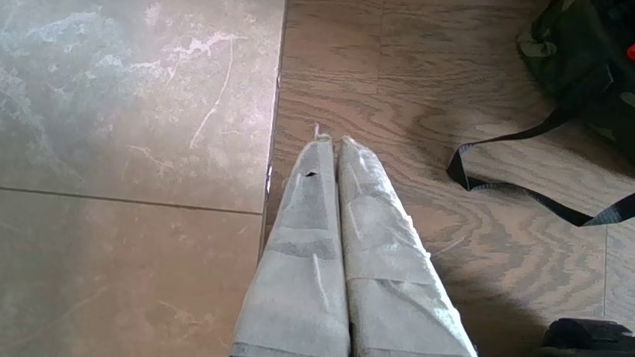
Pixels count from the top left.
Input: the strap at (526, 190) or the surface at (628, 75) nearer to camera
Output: the surface at (628, 75)
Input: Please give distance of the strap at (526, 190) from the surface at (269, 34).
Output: 381 mm
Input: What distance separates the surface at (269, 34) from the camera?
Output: 615 mm
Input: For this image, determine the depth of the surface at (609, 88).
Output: 536 mm
